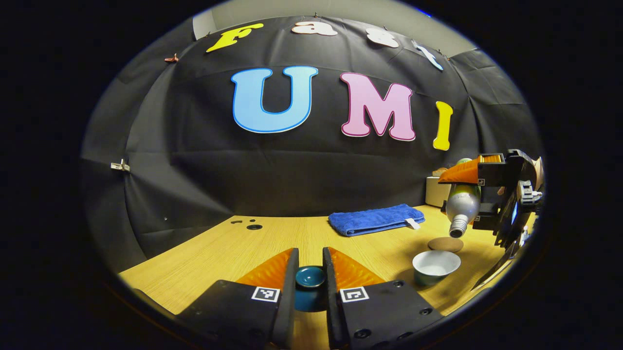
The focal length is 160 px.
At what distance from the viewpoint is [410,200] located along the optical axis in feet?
2.16

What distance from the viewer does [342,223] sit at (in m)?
0.47

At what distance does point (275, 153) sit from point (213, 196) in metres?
0.33

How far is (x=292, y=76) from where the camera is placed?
463 millimetres

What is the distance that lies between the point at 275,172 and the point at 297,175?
0.08m

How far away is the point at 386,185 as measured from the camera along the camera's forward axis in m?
0.62

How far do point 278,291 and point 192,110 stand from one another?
2.296ft

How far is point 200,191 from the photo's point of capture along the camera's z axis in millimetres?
514

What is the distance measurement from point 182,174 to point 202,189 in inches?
4.54

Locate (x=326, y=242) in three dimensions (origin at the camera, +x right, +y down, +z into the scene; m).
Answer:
(0.041, 0.190, 0.374)

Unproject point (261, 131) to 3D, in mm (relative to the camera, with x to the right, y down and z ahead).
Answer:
(-174, -186, 503)

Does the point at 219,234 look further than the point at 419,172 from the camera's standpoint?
No

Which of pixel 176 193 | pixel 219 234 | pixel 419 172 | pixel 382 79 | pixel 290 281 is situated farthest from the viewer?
pixel 419 172

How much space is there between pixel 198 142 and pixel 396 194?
2.880 ft

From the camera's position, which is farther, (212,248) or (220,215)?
(220,215)

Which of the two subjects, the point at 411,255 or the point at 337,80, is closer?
the point at 411,255

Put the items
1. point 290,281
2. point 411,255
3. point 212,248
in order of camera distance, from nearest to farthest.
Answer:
point 290,281 < point 411,255 < point 212,248

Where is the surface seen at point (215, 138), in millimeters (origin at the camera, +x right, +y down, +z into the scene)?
(-351, -166, 483)

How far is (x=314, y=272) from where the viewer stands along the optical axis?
103 millimetres

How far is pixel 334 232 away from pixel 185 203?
0.59m

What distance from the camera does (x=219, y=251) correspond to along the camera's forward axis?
275mm

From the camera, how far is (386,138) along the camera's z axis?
57.2 cm

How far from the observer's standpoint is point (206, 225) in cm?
53.4
